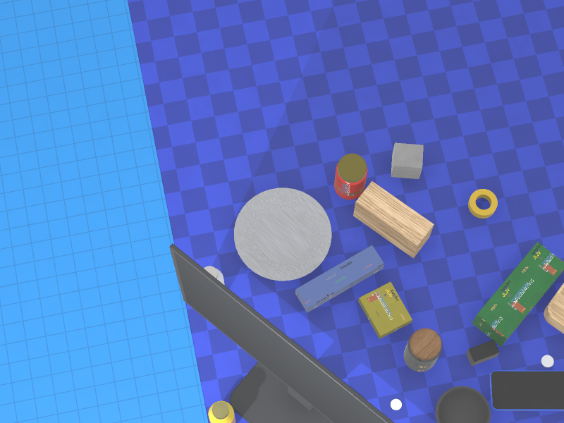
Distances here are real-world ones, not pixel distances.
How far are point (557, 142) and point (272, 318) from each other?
68.8cm

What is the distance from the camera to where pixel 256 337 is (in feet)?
7.10

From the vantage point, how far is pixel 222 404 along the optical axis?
2333 mm

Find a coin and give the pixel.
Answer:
[547,361]

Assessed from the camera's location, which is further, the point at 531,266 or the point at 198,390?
the point at 198,390

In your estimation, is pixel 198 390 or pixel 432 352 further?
pixel 198 390

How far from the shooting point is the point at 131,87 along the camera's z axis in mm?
3642

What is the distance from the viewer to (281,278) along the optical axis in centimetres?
252.5

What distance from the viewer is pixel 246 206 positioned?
2.57 meters

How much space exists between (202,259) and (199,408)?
90.0 centimetres

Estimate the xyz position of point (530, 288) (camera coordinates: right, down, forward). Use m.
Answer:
(0.474, 0.147, 2.461)

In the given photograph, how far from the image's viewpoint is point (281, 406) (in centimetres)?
244.7

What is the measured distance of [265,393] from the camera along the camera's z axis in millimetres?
2454

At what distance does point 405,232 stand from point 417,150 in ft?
0.60

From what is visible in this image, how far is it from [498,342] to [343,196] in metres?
0.42

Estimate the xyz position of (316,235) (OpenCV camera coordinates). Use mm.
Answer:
(68, 47, 2559)

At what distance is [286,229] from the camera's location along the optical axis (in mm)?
2567

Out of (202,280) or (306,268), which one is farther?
(306,268)
